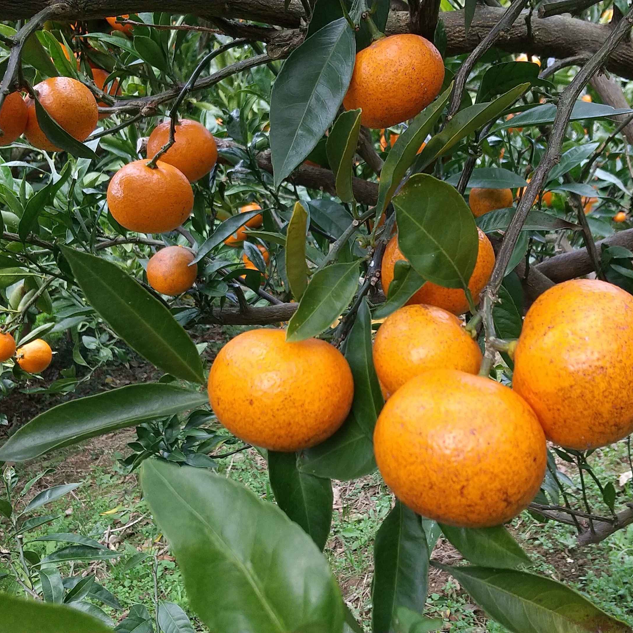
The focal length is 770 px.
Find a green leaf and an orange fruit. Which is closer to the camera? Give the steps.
Green leaf: pixel (97, 417), depth ≈ 33.3 cm
Orange fruit: pixel (460, 448), depth ≈ 27.7 cm
Depths: 27.7 < 33.3
Answer: orange fruit
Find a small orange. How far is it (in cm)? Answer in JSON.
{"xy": [589, 363], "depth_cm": 29.3}
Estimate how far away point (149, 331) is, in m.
0.344
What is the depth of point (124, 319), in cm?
33.4
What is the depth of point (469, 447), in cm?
27.6
